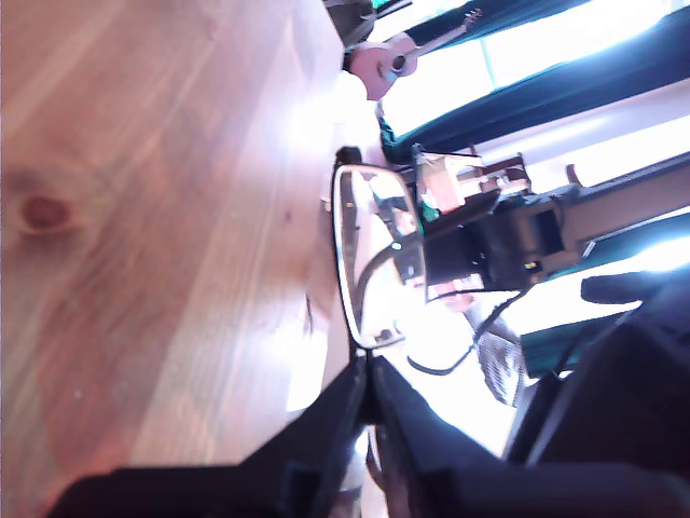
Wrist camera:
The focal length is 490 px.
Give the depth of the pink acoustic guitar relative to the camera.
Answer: 3220 millimetres
